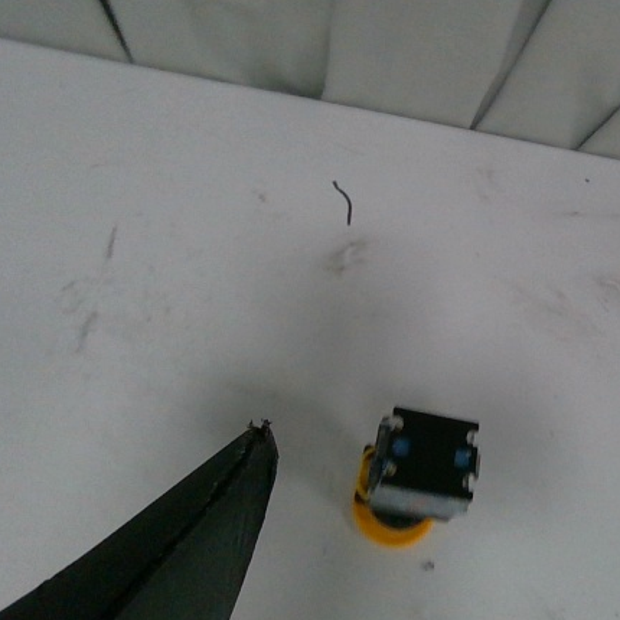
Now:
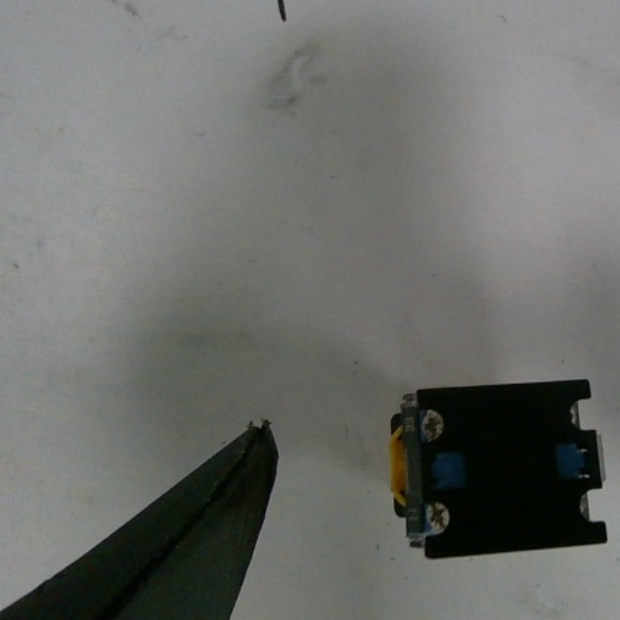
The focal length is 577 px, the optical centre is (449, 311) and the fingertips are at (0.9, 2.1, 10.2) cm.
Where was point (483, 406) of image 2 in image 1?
[424, 422]
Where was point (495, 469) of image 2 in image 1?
[423, 453]
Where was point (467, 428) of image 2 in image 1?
[414, 431]
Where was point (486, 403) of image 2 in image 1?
[426, 421]
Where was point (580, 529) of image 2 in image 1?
[461, 492]
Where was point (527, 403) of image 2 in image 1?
[446, 426]
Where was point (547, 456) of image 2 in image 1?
[450, 453]
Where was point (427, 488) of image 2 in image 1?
[388, 453]
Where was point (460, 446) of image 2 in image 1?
[409, 437]
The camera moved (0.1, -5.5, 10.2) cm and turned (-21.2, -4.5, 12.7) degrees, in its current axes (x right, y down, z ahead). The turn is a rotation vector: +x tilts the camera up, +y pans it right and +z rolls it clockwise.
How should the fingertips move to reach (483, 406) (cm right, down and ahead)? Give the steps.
In image 1: (424, 422)
Lens distortion: small
With the camera's turn undone = (424, 422) rotated by (21.2, 4.5, -12.7) degrees = (471, 205)
Disparity in y = 205 - 406 = -201 px
Pixels from centre = 205 - 311 = -106 px
Depth = (focal length × move down - pixels from centre × move ahead) / disparity = (577 × (-5.5) - (-106) × 10.2) / (-201) = (-3173.5 - (-1081.2)) / (-201) = -2092.3 / (-201) = 10.4 cm
Right of the camera = (x - centre x) × depth / focal length = (483 - 449) × 10.4 / 577 = 0.6 cm
Down from the camera = (y - centre y) × depth / focal length = (406 - 311) × 10.4 / 577 = 1.7 cm
Offset = (right, down, depth) - fingertips = (0.6, 1.7, 10.4) - (0.9, 2.1, 10.2) = (-0.3, -0.4, 0.2) cm
Would closing now pinch that exact spot? yes
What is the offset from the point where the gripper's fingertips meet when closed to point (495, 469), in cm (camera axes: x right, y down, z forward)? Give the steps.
In image 1: (423, 453)
Lens distortion: small
With the camera's turn undone = (423, 453) rotated by (21.2, 4.5, -12.7) degrees = (476, 235)
Disparity in y = 235 - 469 = -234 px
Pixels from centre = 235 - 311 = -76 px
Depth = (focal length × move down - pixels from centre × move ahead) / disparity = (577 × (-5.5) - (-76) × 10.2) / (-234) = (-3173.5 - (-775.2)) / (-234) = -2398.3 / (-234) = 10.2 cm
Right of the camera = (x - centre x) × depth / focal length = (495 - 449) × 10.2 / 577 = 0.8 cm
Down from the camera = (y - centre y) × depth / focal length = (469 - 311) × 10.2 / 577 = 2.8 cm
Offset = (right, down, depth) - fingertips = (0.8, 2.8, 10.2) - (0.9, 2.1, 10.2) = (-0.1, 0.7, 0.0) cm
Would closing now pinch that exact spot? yes
